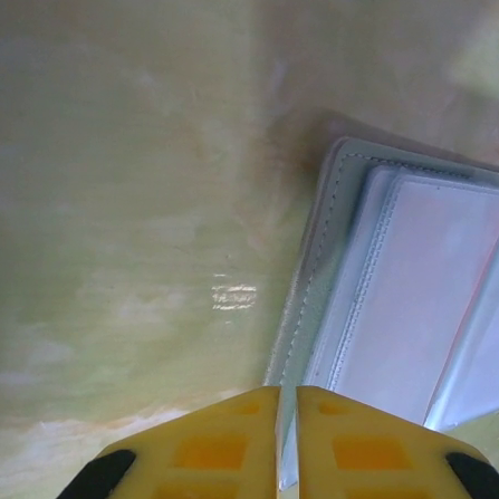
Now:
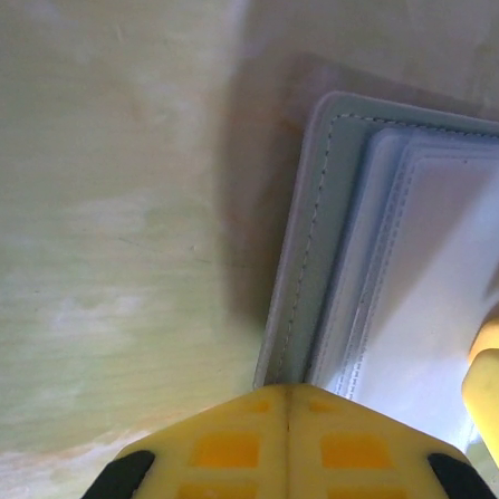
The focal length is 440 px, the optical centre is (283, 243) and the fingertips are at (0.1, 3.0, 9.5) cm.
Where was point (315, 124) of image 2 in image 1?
[330, 160]
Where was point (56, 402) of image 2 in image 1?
[111, 379]
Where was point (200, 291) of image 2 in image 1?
[230, 292]
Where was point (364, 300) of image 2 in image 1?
[357, 298]
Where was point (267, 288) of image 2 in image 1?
[281, 289]
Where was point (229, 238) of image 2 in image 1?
[255, 250]
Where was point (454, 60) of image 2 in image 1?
[430, 117]
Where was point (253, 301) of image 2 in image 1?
[269, 300]
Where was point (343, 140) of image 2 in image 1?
[349, 173]
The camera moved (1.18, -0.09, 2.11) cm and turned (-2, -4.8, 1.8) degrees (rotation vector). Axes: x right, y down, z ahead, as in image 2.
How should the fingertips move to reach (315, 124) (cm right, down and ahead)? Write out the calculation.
In image 1: (330, 160)
Lens distortion: small
Corrected for the turn = (330, 160) rotated by (2, 4.8, -1.8) degrees = (365, 141)
Shift in x = 365 - 315 = 50 px
Pixels from centre = 365 - 283 = 82 px
Depth = (focal length × move right - pixels from centre × move ahead) / shift = (440 × 1.18 - 82 × 2.11) / 50 = (519.2 - 173.02) / 50 = 346.18 / 50 = 6.9 cm
Right of the camera = (x - centre x) × depth / focal length = (315 - 283) × 6.9 / 440 = 0.5 cm
Down from the camera = (y - centre y) × depth / focal length = (124 - 243) × 6.9 / 440 = -1.9 cm
Offset = (right, down, depth) - fingertips = (0.5, -1.9, 6.9) - (0.1, 3.0, 9.5) = (0.4, -4.9, -2.6) cm
Between the fingers? no
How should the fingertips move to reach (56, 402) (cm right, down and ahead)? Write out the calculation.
In image 1: (111, 379)
Lens distortion: small
Corrected for the turn = (111, 379) rotated by (2, 4.8, -1.8) degrees = (158, 363)
Shift in x = 158 - 56 = 102 px
Pixels from centre = 158 - 283 = -125 px
Depth = (focal length × move right - pixels from centre × move ahead) / shift = (440 × 1.18 - (-125) × 2.11) / 102 = (519.2 - (-263.75)) / 102 = 782.95 / 102 = 7.7 cm
Right of the camera = (x - centre x) × depth / focal length = (56 - 283) × 7.7 / 440 = -4.0 cm
Down from the camera = (y - centre y) × depth / focal length = (402 - 243) × 7.7 / 440 = 2.8 cm
Offset = (right, down, depth) - fingertips = (-4.0, 2.8, 7.7) - (0.1, 3.0, 9.5) = (-4.1, -0.2, -1.8) cm
Between the fingers? maybe
